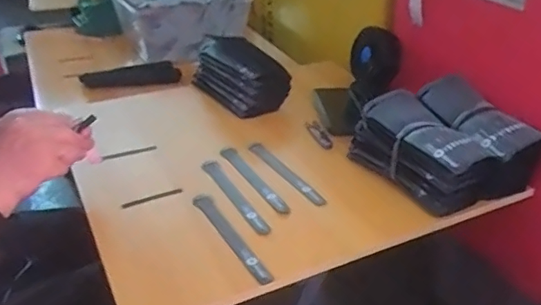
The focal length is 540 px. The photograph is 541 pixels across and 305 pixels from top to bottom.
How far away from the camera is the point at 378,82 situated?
41.71 inches

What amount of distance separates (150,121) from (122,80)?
1.406ft

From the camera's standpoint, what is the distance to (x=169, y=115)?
3.592 ft

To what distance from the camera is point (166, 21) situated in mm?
1475

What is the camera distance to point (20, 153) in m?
0.741

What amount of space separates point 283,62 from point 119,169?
1050 millimetres

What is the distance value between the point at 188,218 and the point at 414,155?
0.332 metres

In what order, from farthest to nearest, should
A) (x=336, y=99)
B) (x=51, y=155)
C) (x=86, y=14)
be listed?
(x=86, y=14)
(x=336, y=99)
(x=51, y=155)

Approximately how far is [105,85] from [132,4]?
1.788ft

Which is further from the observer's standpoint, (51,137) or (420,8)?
(420,8)

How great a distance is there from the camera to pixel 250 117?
104.7cm

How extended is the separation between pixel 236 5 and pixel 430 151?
3.101 ft

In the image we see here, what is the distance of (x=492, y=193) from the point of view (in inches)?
29.83

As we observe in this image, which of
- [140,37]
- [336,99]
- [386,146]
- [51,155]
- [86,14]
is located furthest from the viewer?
[86,14]

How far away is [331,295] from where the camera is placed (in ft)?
4.206

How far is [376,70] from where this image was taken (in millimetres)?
1061

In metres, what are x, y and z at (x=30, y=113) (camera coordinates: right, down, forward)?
(-0.369, -0.059, 0.866)

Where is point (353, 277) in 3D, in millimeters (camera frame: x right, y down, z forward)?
(202, 304, 1296)

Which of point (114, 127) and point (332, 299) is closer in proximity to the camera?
point (114, 127)

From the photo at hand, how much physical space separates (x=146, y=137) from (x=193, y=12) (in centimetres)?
57.1

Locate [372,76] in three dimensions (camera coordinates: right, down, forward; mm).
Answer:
(204, -152, 1069)

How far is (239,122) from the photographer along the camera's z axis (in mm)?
1052

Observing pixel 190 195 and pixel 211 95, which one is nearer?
pixel 190 195
